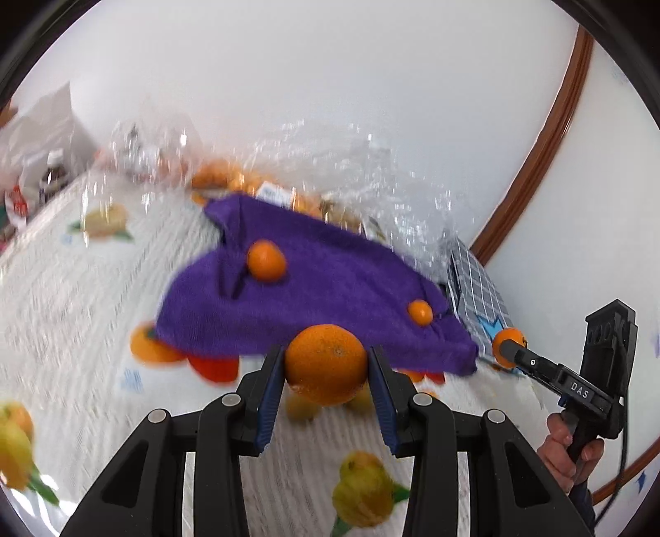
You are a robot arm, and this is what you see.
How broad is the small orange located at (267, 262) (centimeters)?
3.9 cm, roughly.
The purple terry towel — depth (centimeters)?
Depth: 33.3 cm.
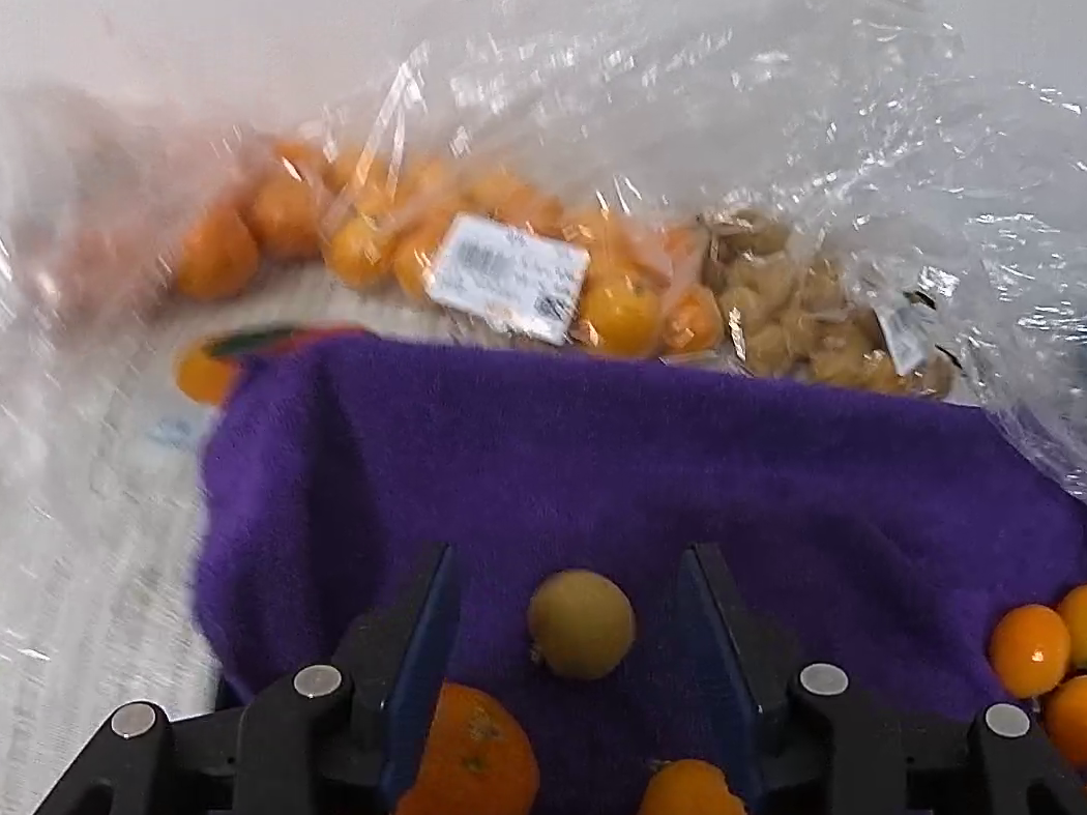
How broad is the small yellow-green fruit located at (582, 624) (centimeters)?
2.7 cm, roughly.
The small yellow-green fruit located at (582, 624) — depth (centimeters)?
Depth: 14.9 cm.
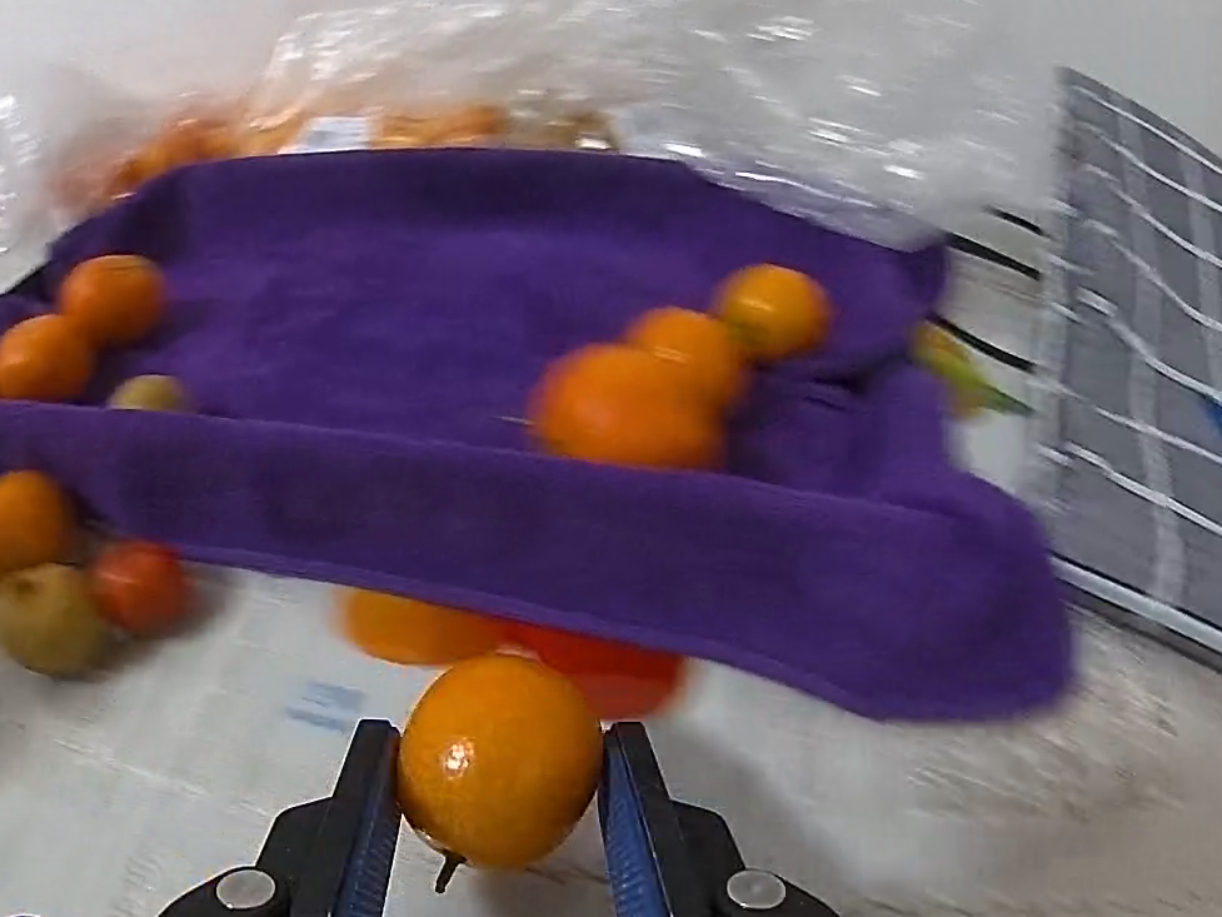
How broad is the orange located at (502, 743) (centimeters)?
2.9 cm, roughly.
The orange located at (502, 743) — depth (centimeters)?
Depth: 10.5 cm.
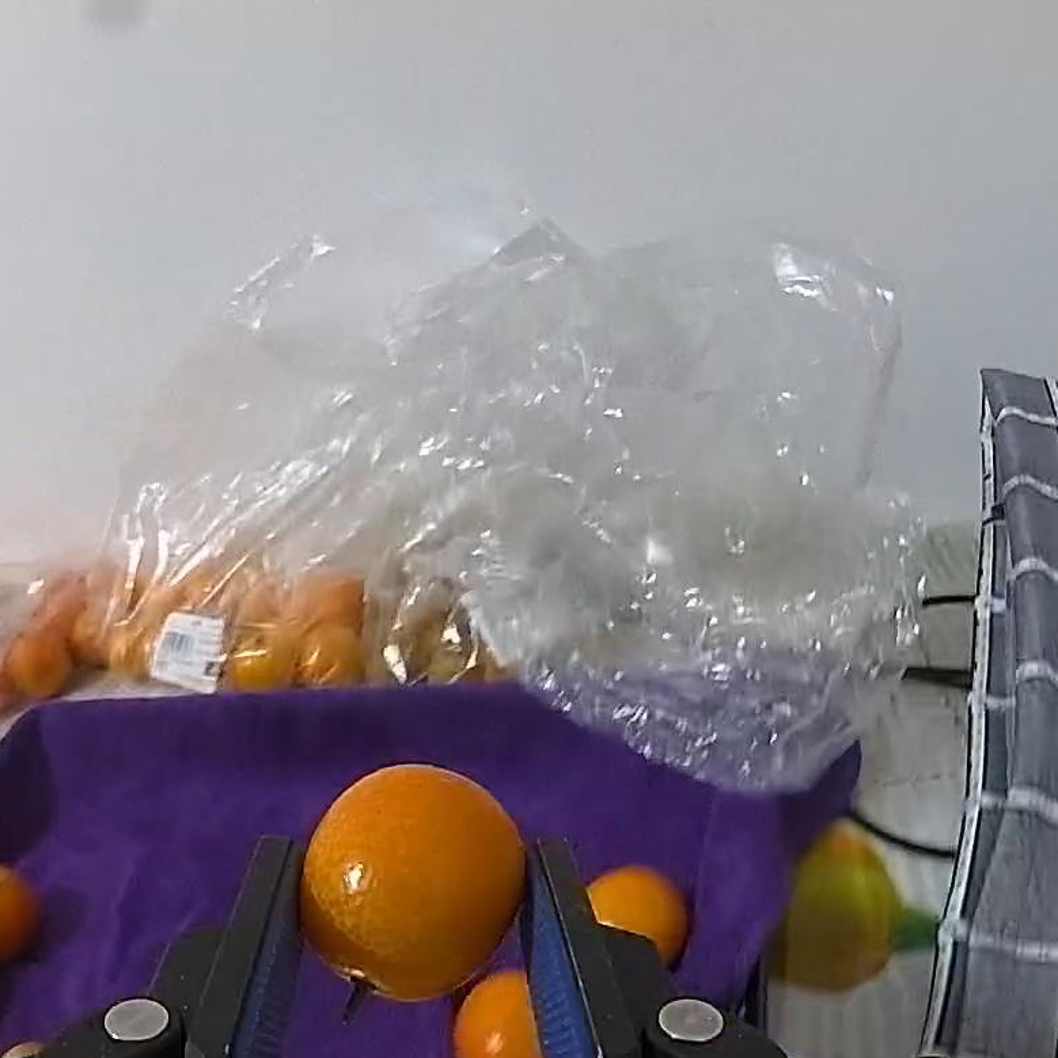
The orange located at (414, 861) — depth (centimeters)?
Depth: 10.5 cm.
